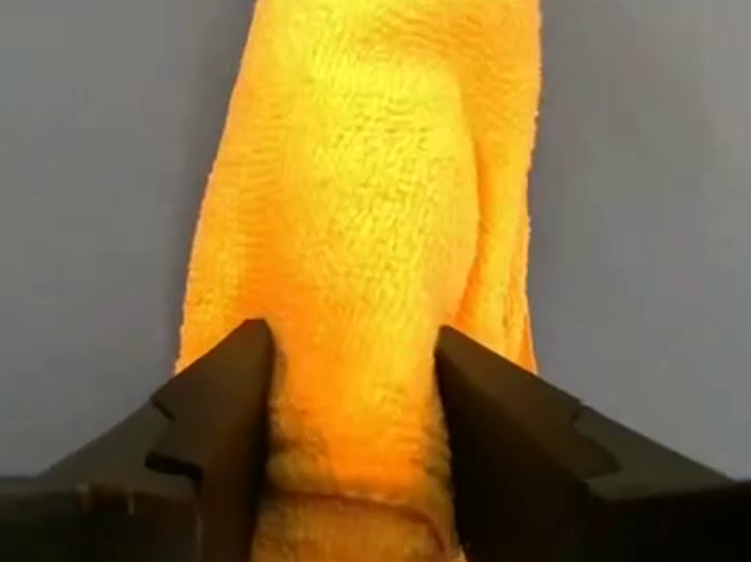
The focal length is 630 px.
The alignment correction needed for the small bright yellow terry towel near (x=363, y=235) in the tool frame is 1mm right and 24mm up.
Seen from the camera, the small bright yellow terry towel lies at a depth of 95mm.
